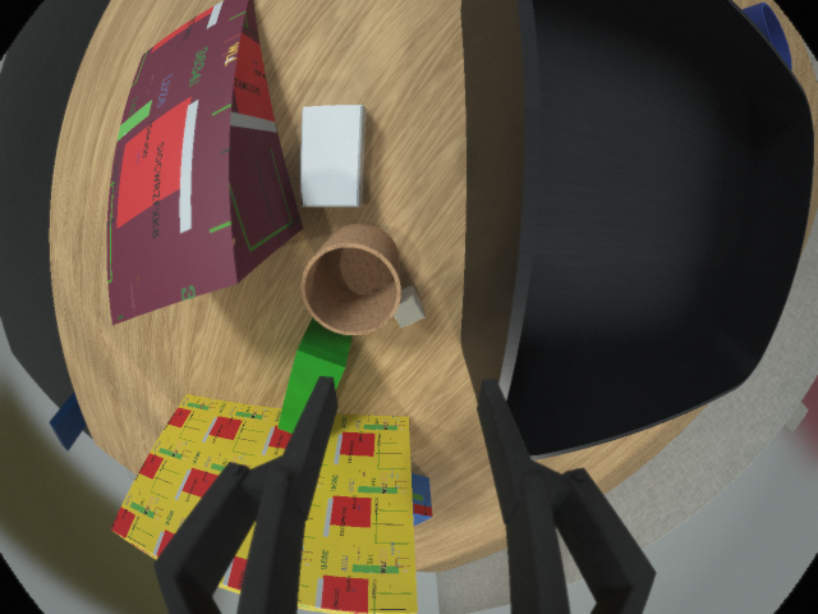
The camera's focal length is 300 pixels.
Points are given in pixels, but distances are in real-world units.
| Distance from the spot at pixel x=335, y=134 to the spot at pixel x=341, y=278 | 9 centimetres |
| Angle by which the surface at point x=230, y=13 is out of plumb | 64 deg |
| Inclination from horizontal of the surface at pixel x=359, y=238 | 90 deg |
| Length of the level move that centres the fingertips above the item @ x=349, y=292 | 4 centimetres |
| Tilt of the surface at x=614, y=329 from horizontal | 0 deg |
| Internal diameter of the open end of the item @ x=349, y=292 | 5 centimetres |
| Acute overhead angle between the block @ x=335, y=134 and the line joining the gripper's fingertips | 87 deg |
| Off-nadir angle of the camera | 28 deg |
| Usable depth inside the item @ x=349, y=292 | 5 centimetres |
